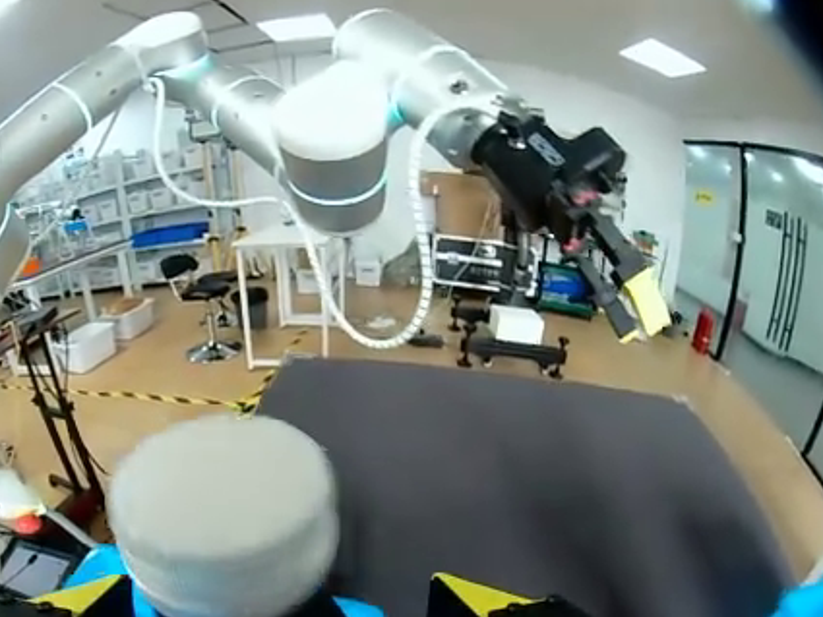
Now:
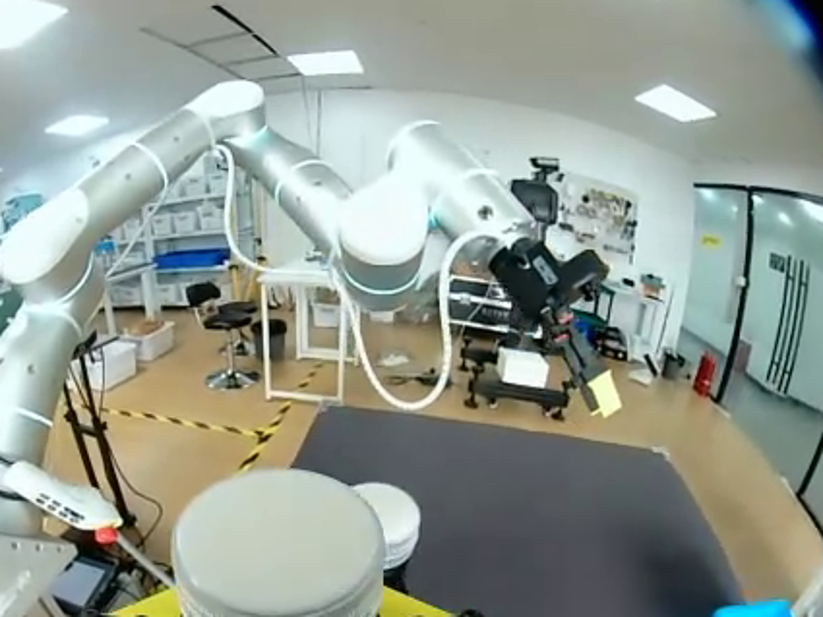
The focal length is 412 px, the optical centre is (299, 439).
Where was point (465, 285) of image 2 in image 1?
[452, 243]
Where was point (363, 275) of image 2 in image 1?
[311, 183]
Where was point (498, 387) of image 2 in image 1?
[492, 345]
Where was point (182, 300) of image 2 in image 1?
[160, 276]
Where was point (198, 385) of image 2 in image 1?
[179, 360]
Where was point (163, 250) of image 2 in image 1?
[141, 228]
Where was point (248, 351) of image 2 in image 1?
[230, 321]
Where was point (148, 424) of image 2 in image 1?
[126, 403]
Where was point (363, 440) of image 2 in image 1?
[332, 394]
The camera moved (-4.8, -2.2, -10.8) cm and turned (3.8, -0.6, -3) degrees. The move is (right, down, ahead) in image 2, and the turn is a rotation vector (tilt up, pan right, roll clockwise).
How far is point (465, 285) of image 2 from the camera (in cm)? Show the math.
Match in image 1: (452, 243)
Lens distortion: too large to triangulate
Depth by eye ≈ 325.7 cm
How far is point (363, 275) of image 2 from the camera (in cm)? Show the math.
Match in image 1: (311, 183)
Lens distortion: too large to triangulate
Depth by eye ≈ 43.3 cm
